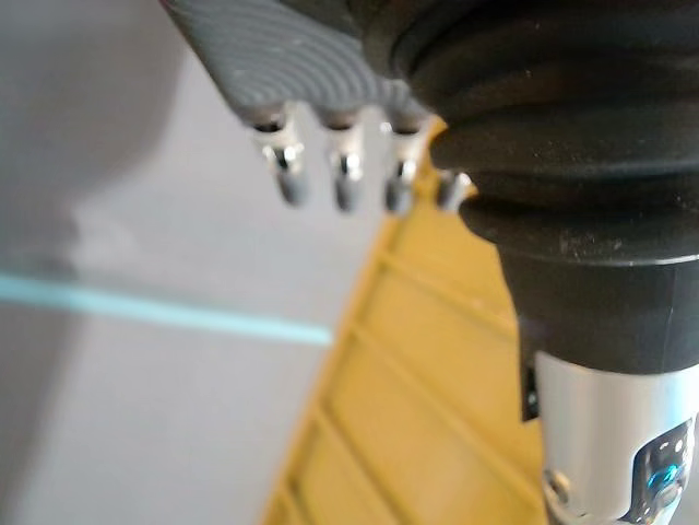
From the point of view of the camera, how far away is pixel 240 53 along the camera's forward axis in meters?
0.069

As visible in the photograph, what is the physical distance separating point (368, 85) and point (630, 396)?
15.1 cm

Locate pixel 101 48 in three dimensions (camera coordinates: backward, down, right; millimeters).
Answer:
(-575, -390, -459)

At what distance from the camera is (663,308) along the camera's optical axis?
0.104m

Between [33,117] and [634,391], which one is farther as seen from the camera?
[33,117]

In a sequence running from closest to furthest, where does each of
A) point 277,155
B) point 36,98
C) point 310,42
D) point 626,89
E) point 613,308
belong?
1. point 626,89
2. point 310,42
3. point 613,308
4. point 277,155
5. point 36,98

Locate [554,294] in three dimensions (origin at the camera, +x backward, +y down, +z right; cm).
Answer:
(-8.7, 0.6, 5.0)

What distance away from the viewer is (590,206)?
0.187 feet

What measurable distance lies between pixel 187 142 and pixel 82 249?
11.67 inches

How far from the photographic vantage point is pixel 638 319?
11.0 cm

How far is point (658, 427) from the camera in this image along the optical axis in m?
0.132

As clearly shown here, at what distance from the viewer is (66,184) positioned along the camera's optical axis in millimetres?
605

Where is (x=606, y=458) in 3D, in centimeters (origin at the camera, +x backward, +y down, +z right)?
(-14.5, 8.2, 10.7)

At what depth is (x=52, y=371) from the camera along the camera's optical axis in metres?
0.677

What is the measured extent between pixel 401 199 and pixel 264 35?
132 mm

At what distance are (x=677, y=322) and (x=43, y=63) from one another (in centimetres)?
84.8

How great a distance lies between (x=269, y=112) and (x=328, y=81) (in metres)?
0.025

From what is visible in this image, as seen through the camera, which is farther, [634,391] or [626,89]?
[634,391]

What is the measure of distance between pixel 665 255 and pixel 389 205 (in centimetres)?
15.8

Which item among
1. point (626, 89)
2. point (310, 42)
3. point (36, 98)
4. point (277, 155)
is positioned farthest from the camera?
point (36, 98)

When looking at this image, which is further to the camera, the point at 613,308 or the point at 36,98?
the point at 36,98

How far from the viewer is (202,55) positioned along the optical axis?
0.073 meters

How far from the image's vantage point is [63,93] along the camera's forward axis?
567 mm
